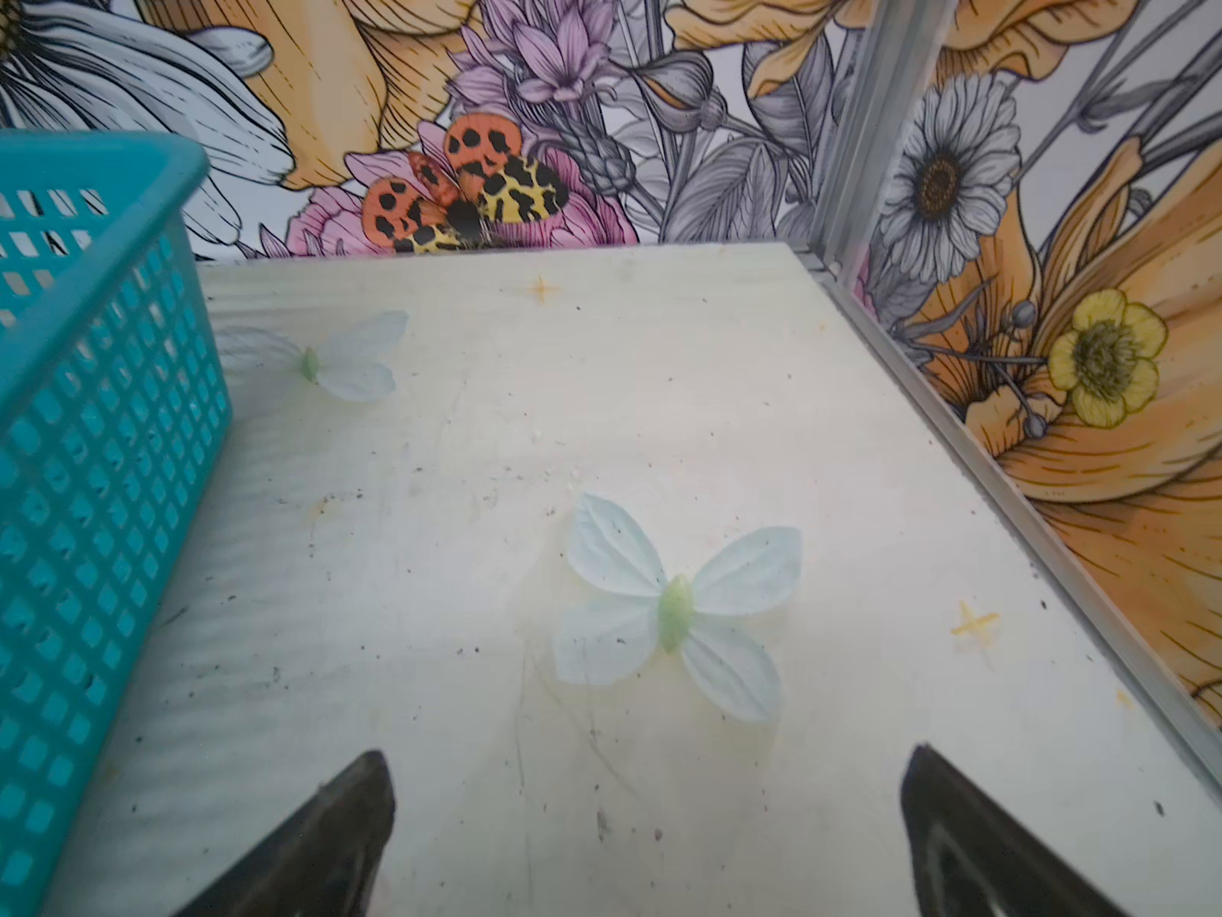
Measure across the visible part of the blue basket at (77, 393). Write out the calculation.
Real size: about 22.9 cm
Edge pixels: (78, 134), (78, 803)
Size in the image = 803 - 134 = 669 px
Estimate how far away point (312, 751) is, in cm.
16.7
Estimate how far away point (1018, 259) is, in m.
0.310
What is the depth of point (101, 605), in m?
0.159
